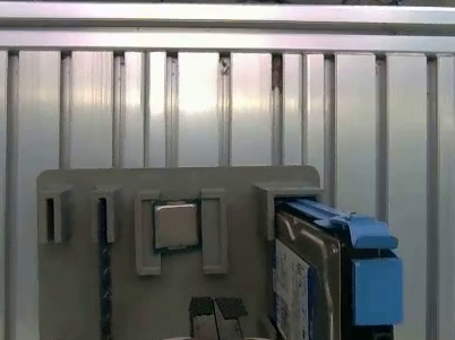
need width of the small square silver chip
Measure in inches.

1.2

Work out how far the holder is from the camera's viewpoint. Measure in inches.

12.8

need distance the disk seen at (301,280) to the holder seen at (87,321)
Measure in inches.

6.7

